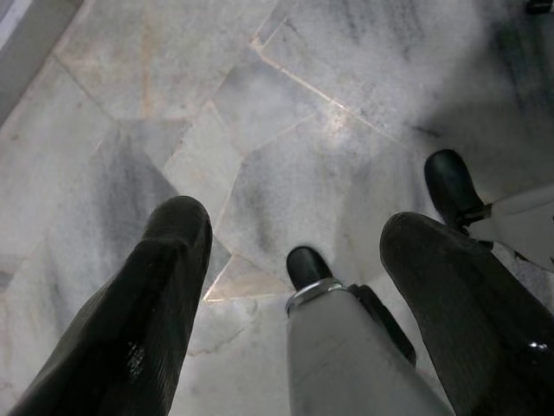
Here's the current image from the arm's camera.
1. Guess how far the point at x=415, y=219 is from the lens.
0.095 m
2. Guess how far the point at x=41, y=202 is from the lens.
0.658 m
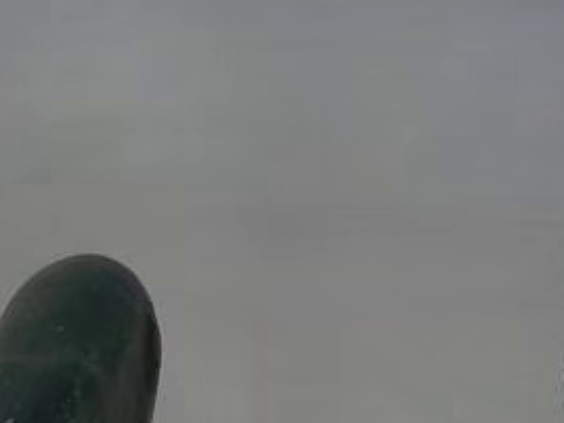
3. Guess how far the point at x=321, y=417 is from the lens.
0.841 m
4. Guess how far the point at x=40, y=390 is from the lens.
0.070 m
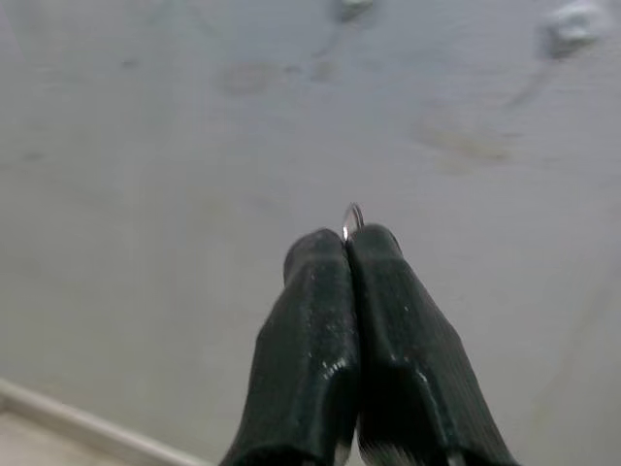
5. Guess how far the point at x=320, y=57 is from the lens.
0.485 m
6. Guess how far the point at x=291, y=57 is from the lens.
0.496 m
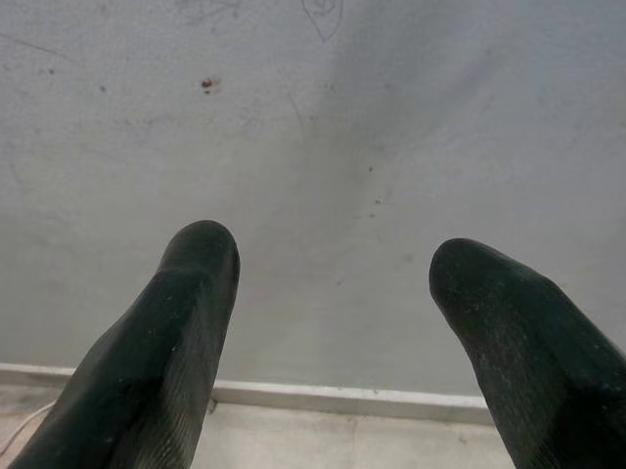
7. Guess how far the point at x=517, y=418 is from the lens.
0.069 m
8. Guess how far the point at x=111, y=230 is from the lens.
0.478 m
